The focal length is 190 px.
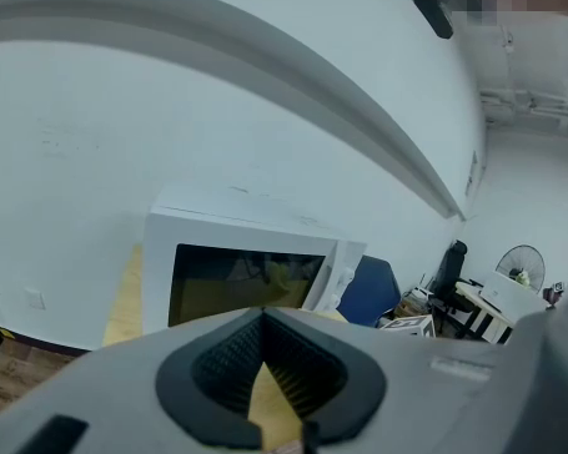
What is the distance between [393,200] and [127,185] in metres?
1.450

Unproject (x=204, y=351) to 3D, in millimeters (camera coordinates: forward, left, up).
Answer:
(63, 30, -50)

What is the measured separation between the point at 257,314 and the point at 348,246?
1.074ft

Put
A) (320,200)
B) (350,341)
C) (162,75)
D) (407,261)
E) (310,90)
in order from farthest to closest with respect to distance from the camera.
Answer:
(407,261) > (320,200) > (310,90) > (162,75) > (350,341)

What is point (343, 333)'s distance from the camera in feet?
0.269

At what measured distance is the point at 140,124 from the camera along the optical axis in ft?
1.394

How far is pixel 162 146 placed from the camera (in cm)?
48.4

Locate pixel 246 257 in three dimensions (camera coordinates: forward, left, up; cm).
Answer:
(28.0, 5.6, -4.7)

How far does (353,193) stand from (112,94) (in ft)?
3.623

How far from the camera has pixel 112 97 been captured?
0.351 meters

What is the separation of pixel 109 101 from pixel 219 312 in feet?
2.180

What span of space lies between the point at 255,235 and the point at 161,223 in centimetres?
12.8

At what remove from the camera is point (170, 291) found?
0.774 feet

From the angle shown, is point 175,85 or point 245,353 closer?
point 245,353

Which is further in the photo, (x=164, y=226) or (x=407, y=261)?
(x=407, y=261)

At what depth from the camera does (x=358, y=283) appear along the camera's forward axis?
962mm

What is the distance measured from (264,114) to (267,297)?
60.6cm

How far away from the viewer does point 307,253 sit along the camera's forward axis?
0.340 metres

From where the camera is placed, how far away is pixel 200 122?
1.699ft

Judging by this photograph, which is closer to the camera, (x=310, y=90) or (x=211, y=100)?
(x=211, y=100)

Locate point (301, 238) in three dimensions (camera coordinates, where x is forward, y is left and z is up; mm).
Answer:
(317, -29, -20)

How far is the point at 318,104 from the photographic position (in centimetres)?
70.5

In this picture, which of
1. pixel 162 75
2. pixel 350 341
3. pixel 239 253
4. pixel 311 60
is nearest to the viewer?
pixel 350 341
